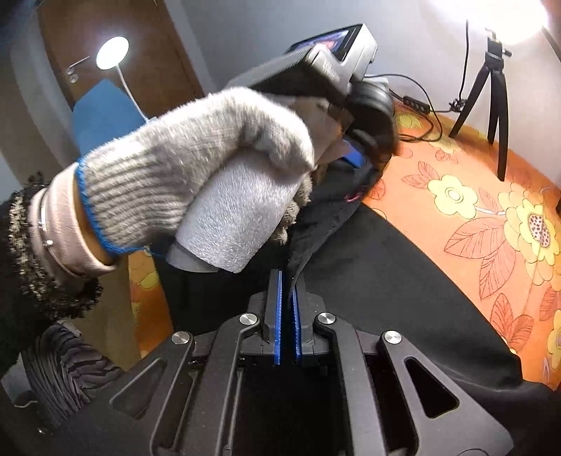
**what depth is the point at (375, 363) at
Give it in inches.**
2.5

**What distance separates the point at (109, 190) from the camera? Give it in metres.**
0.079

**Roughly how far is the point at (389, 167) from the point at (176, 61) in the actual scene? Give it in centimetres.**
149.3

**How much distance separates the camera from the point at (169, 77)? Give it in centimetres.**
104.8

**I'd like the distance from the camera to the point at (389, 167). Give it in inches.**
10.2

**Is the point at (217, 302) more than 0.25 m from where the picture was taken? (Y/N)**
N

